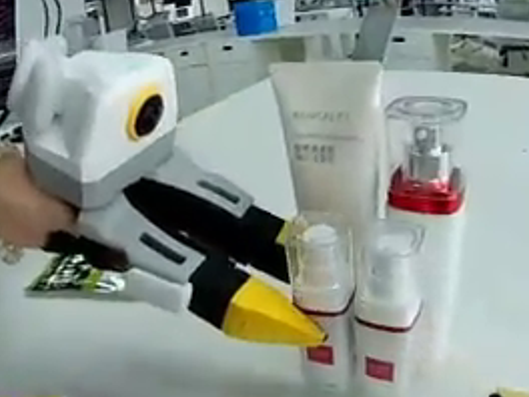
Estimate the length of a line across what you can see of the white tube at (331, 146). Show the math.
Physical size ~ 5.0 cm
Edges: (287, 146), (381, 146)
Size in the image = 381 - 287 = 94 px
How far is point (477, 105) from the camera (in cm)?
72.8
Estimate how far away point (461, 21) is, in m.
2.53
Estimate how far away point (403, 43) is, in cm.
208.5
